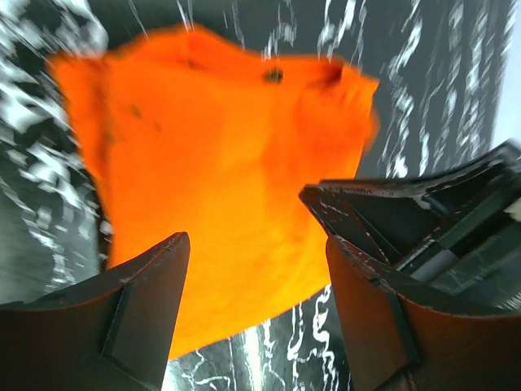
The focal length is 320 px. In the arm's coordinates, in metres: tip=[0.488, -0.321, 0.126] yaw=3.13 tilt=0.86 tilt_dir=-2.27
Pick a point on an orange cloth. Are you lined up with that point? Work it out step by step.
Orange cloth: pixel (203, 144)
Going straight down, the gripper lands at: (189, 204)
Error right in the picture ≈ 0.008 m
Error up in the picture ≈ 0.039 m
Picture right, in the arm's axes = (cos(yaw), sin(yaw)) = (cos(3.13), sin(3.13)) = (-1.000, 0.012)
Picture up, in the arm's axes = (-sin(yaw), cos(yaw)) = (-0.012, -1.000)
Move = error right × picture right + error up × picture up = 0.008 × (-1.000, 0.012) + 0.039 × (-0.012, -1.000) = (-0.008, -0.039) m
Goal = tip + move = (0.488, -0.321) + (-0.008, -0.039) = (0.480, -0.360) m
Length of the move = √((-0.008)² + (-0.039)²) = 0.040 m
Lined up (within 0.02 m)? 0.040 ≥ 0.02, so no
